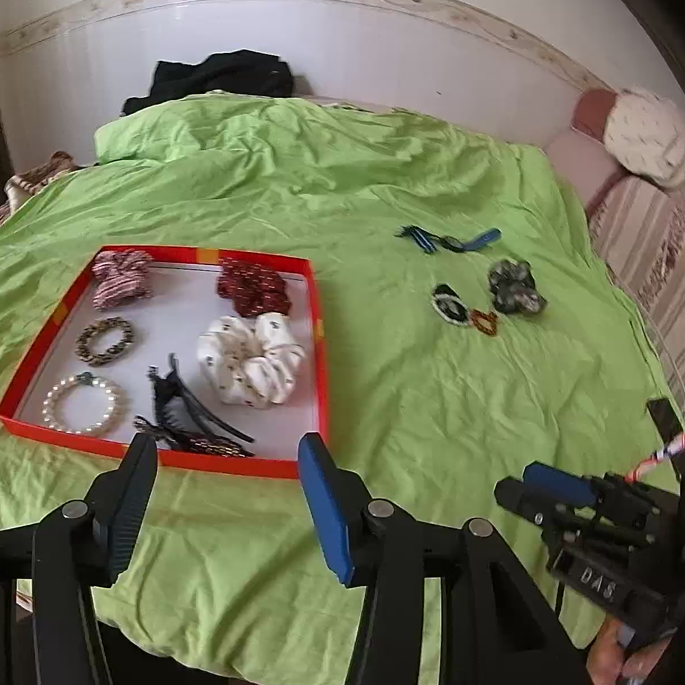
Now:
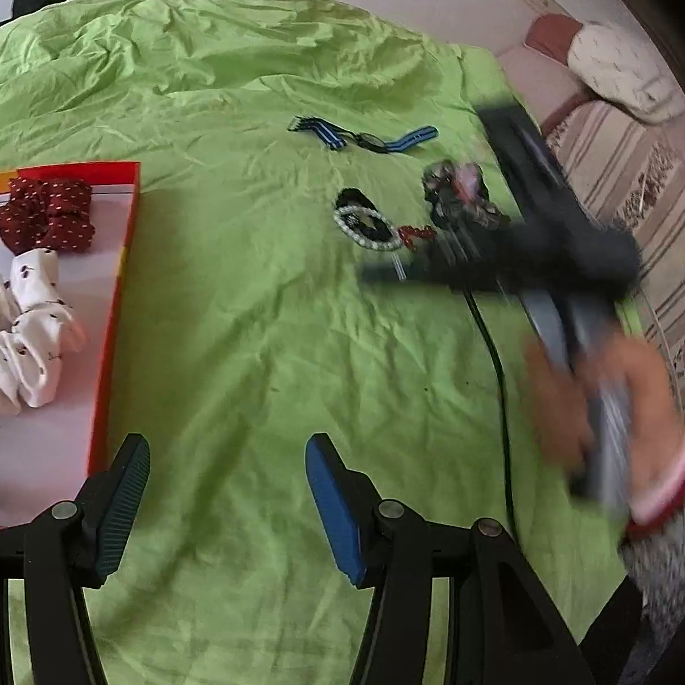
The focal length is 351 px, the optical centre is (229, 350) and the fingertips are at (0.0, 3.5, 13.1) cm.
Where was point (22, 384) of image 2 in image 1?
[276, 389]
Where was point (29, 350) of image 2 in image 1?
[282, 370]
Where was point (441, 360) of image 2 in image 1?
[494, 399]
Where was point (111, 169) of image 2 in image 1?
[289, 262]
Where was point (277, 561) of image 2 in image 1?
[411, 489]
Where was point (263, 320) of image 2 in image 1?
[395, 369]
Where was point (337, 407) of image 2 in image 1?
[437, 418]
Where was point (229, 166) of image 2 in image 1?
[361, 266]
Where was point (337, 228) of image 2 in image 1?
[433, 312]
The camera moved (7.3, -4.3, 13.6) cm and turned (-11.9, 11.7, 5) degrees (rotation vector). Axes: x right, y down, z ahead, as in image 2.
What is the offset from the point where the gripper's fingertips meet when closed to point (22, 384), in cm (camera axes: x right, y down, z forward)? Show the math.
Match in image 1: (276, 389)
Lens distortion: too large to triangulate
Depth ≈ 13.9 cm
Right of the camera ≈ -9.4 cm
Down from the camera ≈ 1.6 cm
Offset = (right, down, depth) - fingertips = (-9.4, 1.6, 13.9) - (0.0, 3.5, 13.1) = (-9.4, -1.9, 0.8) cm
Is that point where the fingertips would close? no
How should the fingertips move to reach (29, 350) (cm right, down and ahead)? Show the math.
Match in image 1: (282, 370)
Lens distortion: too large to triangulate
Depth ≈ 13.9 cm
Right of the camera ≈ -8.9 cm
Down from the camera ≈ 0.0 cm
Offset = (right, down, depth) - fingertips = (-8.9, 0.0, 13.9) - (0.0, 3.5, 13.1) = (-8.9, -3.5, 0.8) cm
Is that point where the fingertips would close? no
